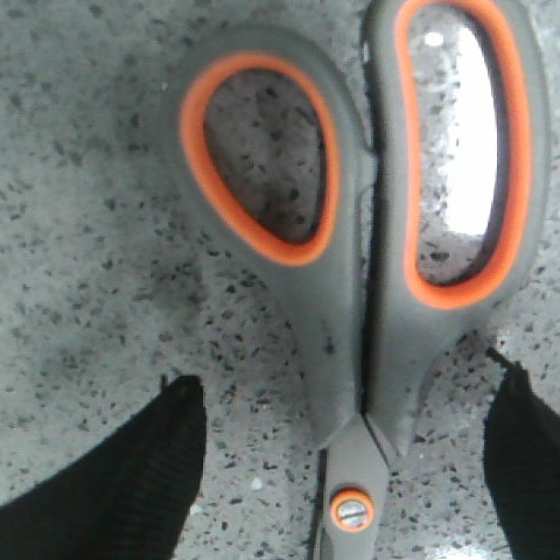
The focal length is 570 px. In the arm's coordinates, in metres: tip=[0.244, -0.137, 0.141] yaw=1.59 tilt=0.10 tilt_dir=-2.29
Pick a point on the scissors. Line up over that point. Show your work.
Scissors: pixel (368, 350)
Where the gripper would land: (350, 388)
Offset right in the picture: about 0.003 m
Offset up in the picture: about 0.008 m
Picture right, in the arm's axes = (cos(yaw), sin(yaw)) = (cos(1.59), sin(1.59)) = (-0.019, 1.000)
Picture up, in the arm's axes = (-sin(yaw), cos(yaw)) = (-1.000, -0.019)
Move = offset right * picture right + offset up * picture up = 0.003 * (-0.019, 1.000) + 0.008 * (-1.000, -0.019) = (-0.008, 0.003) m
New position = tip + move = (0.244, -0.137) + (-0.008, 0.003) = (0.236, -0.134) m
Length of the move = sqrt((-0.008)^2 + 0.003^2) = 0.009 m
Lined up to begin with (within 0.02 m)? 0.009 < 0.02, so yes
